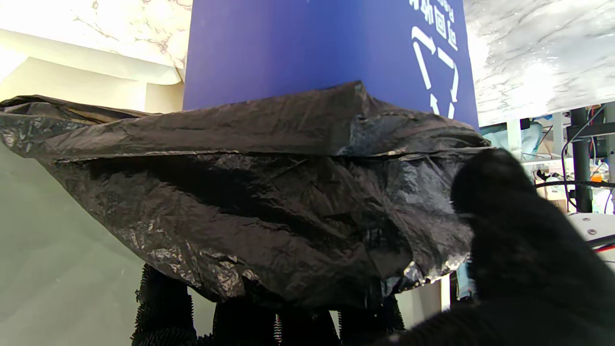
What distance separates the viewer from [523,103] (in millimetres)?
640

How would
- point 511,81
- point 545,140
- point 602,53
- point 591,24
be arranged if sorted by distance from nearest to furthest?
point 591,24
point 602,53
point 511,81
point 545,140

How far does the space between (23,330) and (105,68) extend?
461 millimetres

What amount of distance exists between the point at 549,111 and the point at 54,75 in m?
1.141

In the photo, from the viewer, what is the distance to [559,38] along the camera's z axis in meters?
0.368

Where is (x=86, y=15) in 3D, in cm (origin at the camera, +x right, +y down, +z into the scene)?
(-25.8, -19.3, 30.9)

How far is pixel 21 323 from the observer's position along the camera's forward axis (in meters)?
0.400

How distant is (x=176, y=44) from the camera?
1.230ft

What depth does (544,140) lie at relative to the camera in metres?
2.851

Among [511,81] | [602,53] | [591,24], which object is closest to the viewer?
[591,24]

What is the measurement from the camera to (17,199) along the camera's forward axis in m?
0.412

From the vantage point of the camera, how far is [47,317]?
0.421 m

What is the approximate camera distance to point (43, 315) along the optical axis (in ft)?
1.371

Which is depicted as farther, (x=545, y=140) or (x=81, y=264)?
(x=545, y=140)

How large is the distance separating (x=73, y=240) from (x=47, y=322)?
0.133 m

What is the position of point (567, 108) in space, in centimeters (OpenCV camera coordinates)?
(70.1, -17.9, 67.9)

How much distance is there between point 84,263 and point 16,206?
136 millimetres

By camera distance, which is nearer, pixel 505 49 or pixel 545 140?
pixel 505 49

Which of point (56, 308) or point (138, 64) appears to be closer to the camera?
point (56, 308)

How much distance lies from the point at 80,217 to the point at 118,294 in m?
0.161

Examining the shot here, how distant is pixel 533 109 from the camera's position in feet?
2.244

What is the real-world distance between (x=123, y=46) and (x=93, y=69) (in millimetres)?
170

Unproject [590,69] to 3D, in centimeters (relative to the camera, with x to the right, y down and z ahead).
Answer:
(52.0, -19.2, 46.1)
